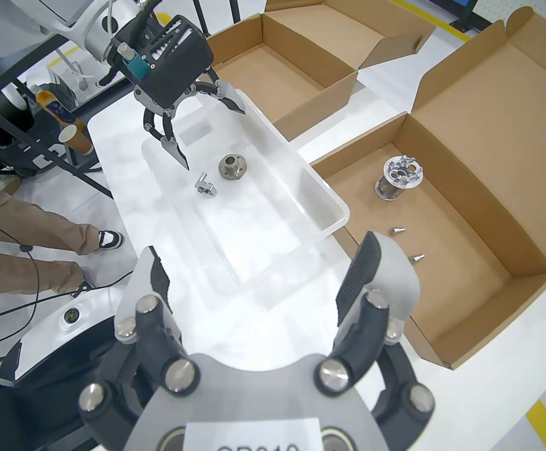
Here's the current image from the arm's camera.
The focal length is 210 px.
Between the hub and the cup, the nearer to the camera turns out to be the hub.
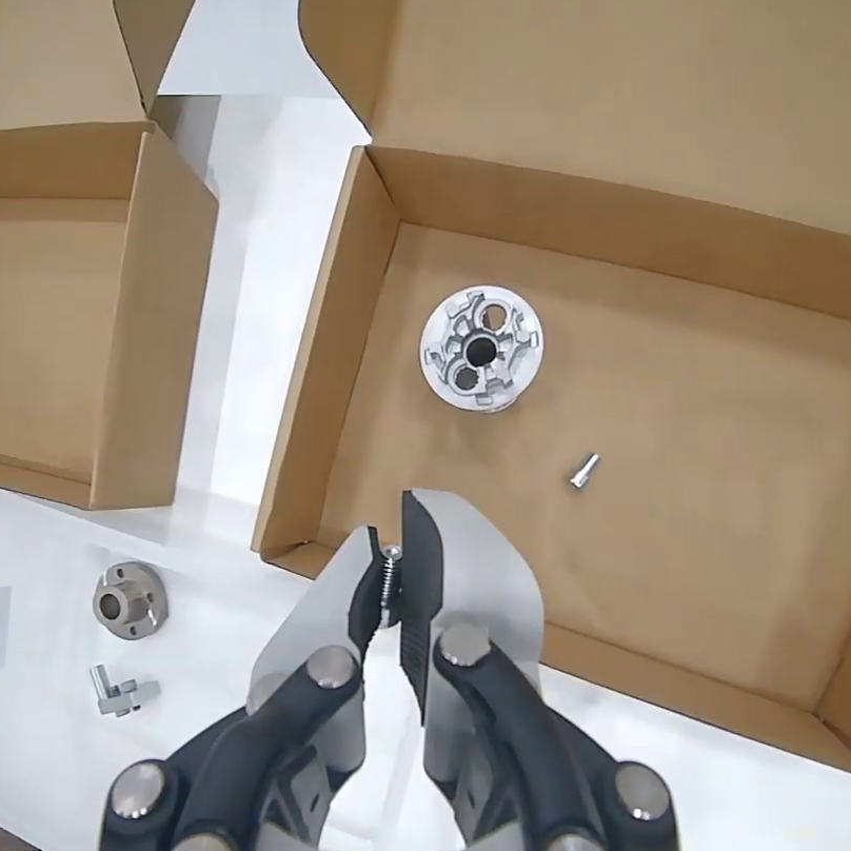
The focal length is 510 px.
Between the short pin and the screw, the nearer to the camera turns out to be the screw.
